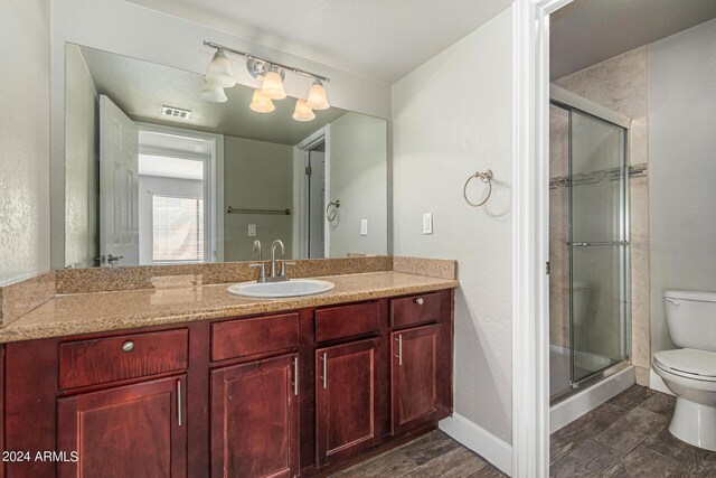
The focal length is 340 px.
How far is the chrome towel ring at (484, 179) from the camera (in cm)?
165.2
